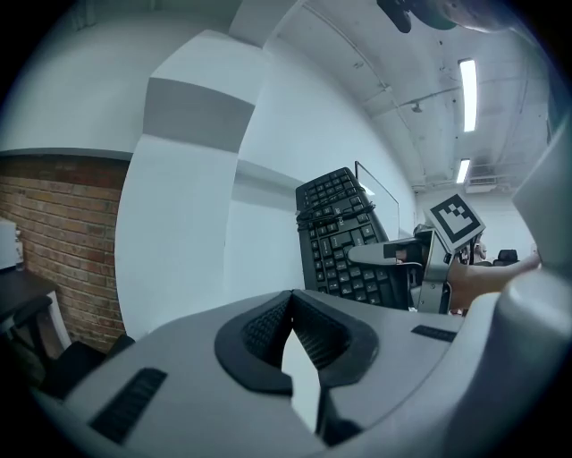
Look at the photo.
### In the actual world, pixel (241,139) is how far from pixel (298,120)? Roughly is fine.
48 centimetres.

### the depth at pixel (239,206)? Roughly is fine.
68 centimetres.

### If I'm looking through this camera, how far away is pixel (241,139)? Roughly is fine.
46 centimetres.

